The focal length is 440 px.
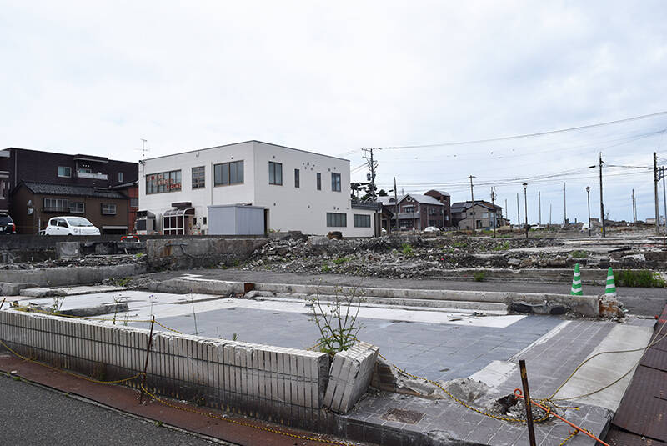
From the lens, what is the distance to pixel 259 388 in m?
3.81

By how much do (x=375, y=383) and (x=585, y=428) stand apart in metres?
1.67

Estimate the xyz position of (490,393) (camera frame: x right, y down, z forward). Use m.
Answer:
(1.42, 1.54, 3.94)

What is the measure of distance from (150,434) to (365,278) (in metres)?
11.1

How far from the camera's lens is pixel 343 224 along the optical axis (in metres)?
43.0

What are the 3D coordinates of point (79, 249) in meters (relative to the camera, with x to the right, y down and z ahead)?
(-11.69, 1.23, 20.11)

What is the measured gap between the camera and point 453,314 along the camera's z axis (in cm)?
836

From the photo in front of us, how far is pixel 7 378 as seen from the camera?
509 cm

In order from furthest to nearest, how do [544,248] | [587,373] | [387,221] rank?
[387,221], [544,248], [587,373]

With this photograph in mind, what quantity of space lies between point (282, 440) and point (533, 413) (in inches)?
77.3

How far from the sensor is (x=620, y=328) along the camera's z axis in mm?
6660

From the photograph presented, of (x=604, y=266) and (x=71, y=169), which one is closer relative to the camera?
(x=604, y=266)

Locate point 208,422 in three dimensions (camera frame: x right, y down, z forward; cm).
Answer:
(-109, 174, 380)

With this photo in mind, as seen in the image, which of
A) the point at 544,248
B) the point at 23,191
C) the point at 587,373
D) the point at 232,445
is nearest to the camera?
the point at 232,445

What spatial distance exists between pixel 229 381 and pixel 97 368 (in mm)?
2032

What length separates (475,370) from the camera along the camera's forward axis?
4.76 m

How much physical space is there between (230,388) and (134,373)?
1.38 m

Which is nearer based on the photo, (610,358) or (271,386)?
(271,386)

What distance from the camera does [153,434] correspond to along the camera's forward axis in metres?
3.61

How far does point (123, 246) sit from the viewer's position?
22281 millimetres

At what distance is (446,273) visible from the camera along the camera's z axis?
14164 millimetres

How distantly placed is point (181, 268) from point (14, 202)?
115ft

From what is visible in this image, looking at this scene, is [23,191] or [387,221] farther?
[387,221]
